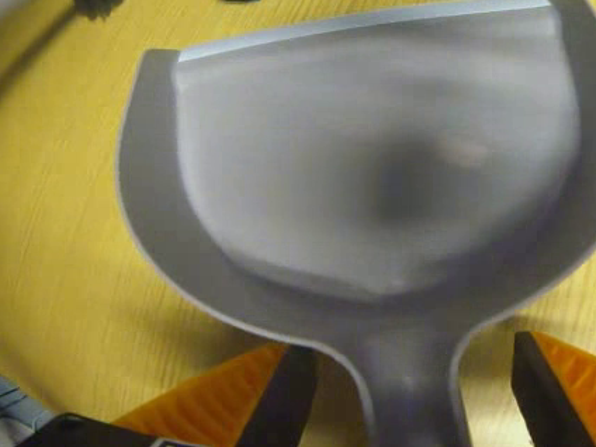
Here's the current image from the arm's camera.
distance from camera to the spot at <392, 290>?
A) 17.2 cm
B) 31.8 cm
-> A) 17.2 cm
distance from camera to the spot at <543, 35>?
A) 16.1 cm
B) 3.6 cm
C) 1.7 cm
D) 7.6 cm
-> A) 16.1 cm
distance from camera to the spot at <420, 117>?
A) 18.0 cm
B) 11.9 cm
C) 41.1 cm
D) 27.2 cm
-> A) 18.0 cm
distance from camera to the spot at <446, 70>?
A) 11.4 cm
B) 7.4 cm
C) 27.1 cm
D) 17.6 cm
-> D) 17.6 cm
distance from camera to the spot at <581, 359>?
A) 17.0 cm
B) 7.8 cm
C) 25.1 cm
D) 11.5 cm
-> D) 11.5 cm
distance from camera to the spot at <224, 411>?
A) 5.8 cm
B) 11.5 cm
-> B) 11.5 cm
